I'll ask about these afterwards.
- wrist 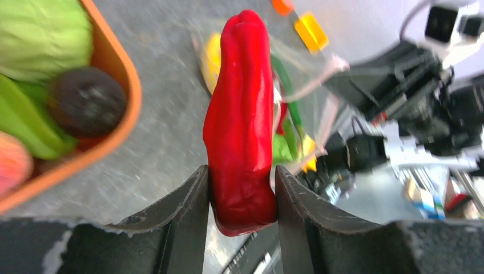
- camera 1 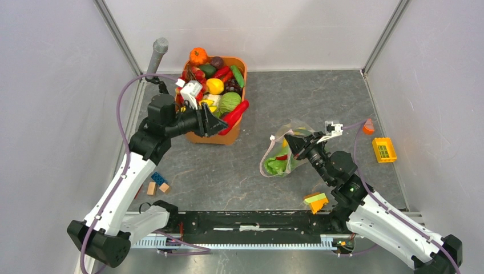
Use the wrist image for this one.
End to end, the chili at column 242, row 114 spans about 14 centimetres.
